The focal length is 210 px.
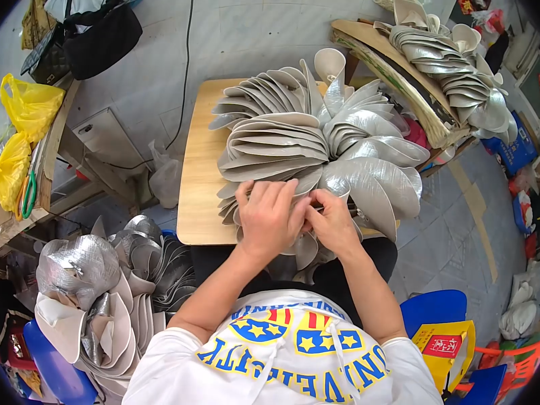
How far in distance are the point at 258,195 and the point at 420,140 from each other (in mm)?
1171

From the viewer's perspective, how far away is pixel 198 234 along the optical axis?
1.510ft

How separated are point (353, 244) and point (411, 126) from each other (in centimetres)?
110.6

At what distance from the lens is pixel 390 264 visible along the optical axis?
0.519 m

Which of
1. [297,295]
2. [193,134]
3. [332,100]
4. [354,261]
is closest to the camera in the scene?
[354,261]

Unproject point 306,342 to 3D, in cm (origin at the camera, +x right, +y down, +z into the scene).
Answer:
(5.0, 19.3, 23.6)

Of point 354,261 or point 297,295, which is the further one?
point 297,295

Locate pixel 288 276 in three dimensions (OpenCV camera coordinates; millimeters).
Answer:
(82, 331, 885)

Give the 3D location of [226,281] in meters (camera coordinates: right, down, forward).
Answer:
(-0.065, 0.118, 0.292)

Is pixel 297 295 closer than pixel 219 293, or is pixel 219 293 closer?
pixel 219 293

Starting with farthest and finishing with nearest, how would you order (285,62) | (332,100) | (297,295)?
(285,62)
(332,100)
(297,295)

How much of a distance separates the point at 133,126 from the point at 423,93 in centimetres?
106.3

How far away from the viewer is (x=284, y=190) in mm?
289

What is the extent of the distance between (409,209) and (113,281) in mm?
643

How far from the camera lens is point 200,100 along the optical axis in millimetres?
595

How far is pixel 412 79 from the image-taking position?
43.4 cm

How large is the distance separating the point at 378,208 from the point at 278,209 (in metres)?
0.177

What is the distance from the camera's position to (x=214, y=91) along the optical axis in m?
0.592

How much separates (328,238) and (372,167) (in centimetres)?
17.5

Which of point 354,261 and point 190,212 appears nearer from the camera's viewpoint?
point 354,261

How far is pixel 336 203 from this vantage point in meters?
0.296

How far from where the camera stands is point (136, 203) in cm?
88.4

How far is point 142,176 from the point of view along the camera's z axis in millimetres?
904
